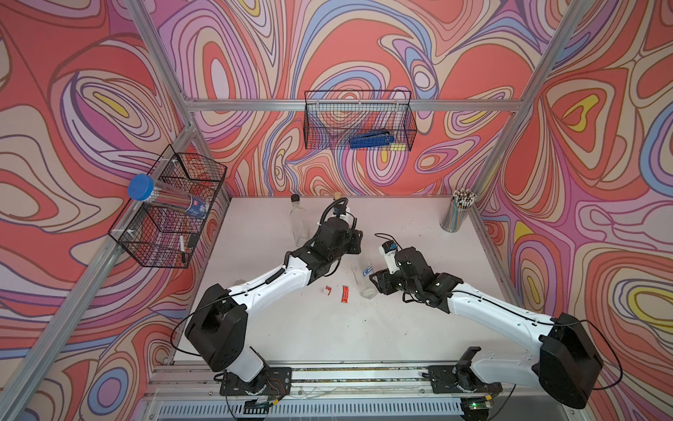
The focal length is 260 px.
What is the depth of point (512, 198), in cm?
99.4
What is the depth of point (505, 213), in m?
1.033
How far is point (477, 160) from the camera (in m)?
1.119
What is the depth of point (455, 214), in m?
1.030
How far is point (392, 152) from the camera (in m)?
1.094
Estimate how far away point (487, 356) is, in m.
0.615
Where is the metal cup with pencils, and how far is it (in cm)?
(463, 198), 96.8 cm
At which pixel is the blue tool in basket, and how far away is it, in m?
(372, 139), 0.829 m
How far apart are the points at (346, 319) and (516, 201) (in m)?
0.770
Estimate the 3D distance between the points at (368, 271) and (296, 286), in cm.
33.4
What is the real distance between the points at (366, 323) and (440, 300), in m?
0.352
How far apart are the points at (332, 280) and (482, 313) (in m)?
0.540
